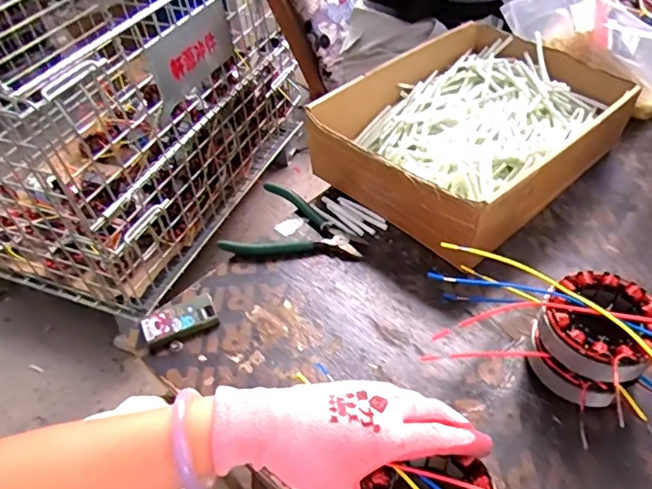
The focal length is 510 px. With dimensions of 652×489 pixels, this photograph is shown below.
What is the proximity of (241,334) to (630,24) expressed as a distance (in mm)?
571

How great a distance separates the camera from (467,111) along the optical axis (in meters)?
0.625

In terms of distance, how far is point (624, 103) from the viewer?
1.848ft

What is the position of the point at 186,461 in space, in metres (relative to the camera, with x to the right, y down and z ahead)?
(-0.085, 0.133, 0.310)

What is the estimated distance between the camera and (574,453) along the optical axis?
380mm

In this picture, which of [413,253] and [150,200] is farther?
[150,200]

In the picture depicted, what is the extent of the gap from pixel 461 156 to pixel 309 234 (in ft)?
0.604

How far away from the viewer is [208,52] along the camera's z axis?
1069mm

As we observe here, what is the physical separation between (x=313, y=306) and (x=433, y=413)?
181 mm

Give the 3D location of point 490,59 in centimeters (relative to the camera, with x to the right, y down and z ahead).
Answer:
(21.5, -24.0, 67.6)

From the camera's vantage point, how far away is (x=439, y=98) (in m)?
0.649

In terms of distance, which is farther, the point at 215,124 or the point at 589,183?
the point at 215,124

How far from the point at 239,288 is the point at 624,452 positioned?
1.180ft

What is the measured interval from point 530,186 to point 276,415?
32.6 centimetres

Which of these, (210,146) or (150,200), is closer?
(150,200)

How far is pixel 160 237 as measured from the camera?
1082mm

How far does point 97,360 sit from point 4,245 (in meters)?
0.322

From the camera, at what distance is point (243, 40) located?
3.889 feet

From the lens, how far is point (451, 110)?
2.085 ft

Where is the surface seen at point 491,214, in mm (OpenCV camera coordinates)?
(152, -27, 465)

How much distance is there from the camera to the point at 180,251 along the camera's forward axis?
1.165 metres

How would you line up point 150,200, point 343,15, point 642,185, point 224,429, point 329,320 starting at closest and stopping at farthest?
point 224,429, point 329,320, point 642,185, point 150,200, point 343,15

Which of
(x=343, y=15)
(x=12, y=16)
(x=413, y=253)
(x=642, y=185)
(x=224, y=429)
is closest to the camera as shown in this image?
(x=224, y=429)
